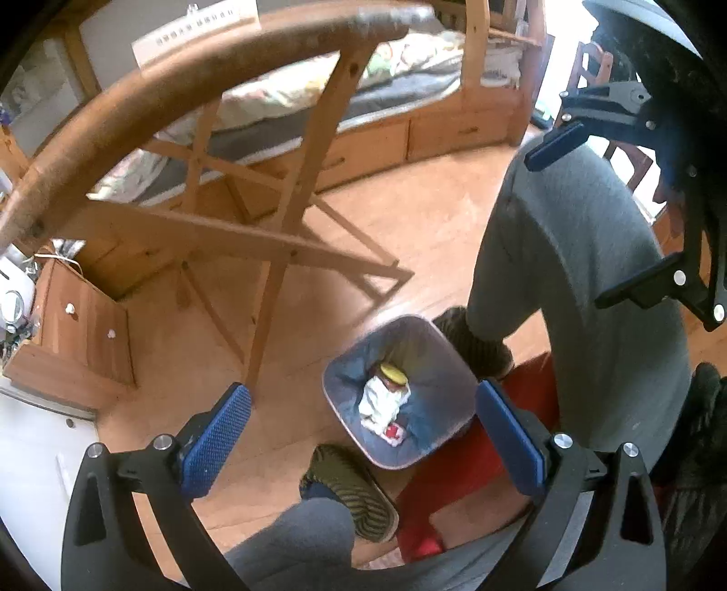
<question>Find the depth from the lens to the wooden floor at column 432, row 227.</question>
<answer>94.6 cm</answer>
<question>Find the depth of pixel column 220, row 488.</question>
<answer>62.8 cm</answer>
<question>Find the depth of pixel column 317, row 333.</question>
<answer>82.5 cm</answer>
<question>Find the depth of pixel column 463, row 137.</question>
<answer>104.1 cm</answer>
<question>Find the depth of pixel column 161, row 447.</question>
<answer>6.0 cm</answer>
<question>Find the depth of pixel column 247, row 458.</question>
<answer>67.5 cm</answer>
